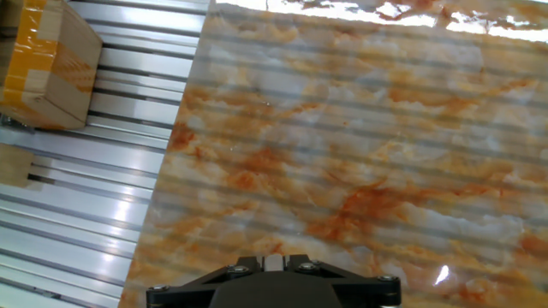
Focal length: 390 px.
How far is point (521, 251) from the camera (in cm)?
49.5
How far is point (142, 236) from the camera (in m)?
0.57
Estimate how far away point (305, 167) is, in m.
0.56
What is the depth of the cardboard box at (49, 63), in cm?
56.7
